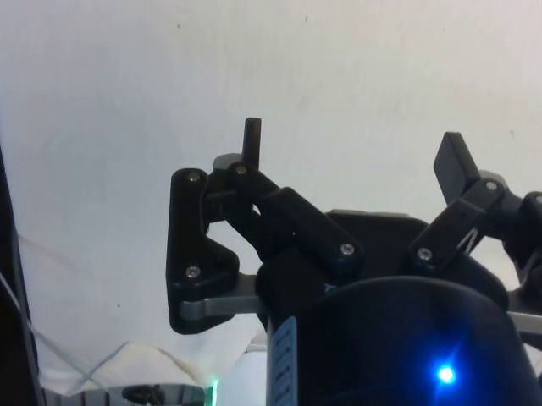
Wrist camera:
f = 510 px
- 67 centimetres: is the white tablecloth at (255, 76) farther than that from the camera?
A) Yes B) No
- B
- 100 centimetres: is point (117, 232) farther than that from the camera?
A) Yes B) No
- B
- 70 centimetres: is point (221, 37) farther than that from the camera?
A) No B) Yes
- A
- 29 centimetres: is point (439, 204) farther than that from the camera?
A) No B) Yes
- B
- 30 centimetres: is point (77, 118) farther than that from the camera?
A) No B) Yes
- B
- 30 centimetres: is point (27, 114) farther than that from the camera?
A) No B) Yes
- B
- Which is at less depth: point (1, 257) or point (218, 345)?
A) point (1, 257) B) point (218, 345)
- A
